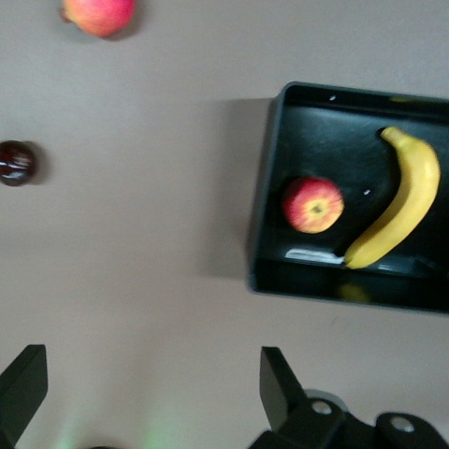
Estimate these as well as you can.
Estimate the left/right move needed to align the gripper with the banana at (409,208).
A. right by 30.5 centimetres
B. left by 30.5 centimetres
A
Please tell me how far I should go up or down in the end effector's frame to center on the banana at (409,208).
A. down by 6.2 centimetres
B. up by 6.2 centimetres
B
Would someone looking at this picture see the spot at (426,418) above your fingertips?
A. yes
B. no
B
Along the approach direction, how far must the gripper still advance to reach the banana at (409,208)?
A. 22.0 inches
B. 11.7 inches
B
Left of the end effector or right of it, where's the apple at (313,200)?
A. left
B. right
B
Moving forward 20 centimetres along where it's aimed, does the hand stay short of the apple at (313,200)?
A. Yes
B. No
A
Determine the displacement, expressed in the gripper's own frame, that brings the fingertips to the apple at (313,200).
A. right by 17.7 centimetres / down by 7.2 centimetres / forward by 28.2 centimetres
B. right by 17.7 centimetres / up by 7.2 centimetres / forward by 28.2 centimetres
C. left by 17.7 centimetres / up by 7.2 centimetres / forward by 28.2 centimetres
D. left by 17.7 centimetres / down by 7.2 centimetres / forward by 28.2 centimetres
B
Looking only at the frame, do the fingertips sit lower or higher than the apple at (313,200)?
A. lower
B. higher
A
